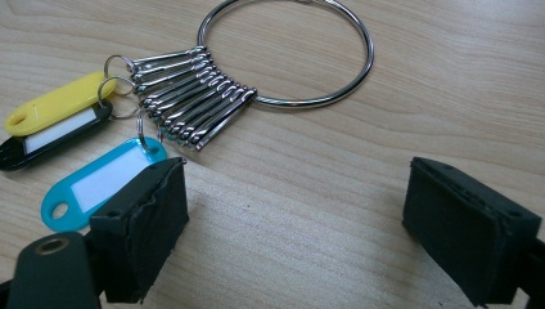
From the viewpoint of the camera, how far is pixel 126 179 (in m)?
0.106

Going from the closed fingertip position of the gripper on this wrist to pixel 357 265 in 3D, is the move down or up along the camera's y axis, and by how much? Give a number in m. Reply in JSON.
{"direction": "down", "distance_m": 0.031}

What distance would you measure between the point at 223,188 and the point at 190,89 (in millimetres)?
47

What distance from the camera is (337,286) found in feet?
0.297

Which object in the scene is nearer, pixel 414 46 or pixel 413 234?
pixel 413 234

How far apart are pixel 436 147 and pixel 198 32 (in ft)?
0.413

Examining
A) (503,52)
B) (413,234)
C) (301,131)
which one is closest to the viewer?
(413,234)

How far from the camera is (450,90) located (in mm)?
130

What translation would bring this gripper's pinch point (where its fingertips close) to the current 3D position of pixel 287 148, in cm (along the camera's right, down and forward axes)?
(-0.3, -0.9, 0.2)

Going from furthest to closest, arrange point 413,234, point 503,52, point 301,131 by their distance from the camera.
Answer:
point 503,52, point 301,131, point 413,234

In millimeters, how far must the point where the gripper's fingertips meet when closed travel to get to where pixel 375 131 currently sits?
39

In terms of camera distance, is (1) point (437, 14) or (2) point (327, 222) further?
(1) point (437, 14)

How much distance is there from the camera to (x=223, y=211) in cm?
10.2

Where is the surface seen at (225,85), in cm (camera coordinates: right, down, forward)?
(-2.0, -3.0, 12.3)

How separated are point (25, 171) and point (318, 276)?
0.391ft

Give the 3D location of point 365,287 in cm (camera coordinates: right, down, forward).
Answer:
(3.1, 4.3, 9.1)

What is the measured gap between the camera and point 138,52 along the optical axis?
0.142 metres

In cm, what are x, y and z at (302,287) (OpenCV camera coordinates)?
(1.0, 4.3, 9.0)

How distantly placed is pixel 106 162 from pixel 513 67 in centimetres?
19.3

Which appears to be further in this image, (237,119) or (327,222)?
(237,119)

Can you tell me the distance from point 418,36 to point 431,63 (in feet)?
0.065

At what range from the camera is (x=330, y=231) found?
9.9cm

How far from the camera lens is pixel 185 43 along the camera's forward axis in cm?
14.5

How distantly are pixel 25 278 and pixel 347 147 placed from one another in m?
0.103

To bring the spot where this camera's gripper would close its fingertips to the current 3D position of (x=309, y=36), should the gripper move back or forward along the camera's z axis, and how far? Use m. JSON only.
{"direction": "forward", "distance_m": 0.035}

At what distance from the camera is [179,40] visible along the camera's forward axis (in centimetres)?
14.6

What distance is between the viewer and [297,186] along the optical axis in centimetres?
10.7
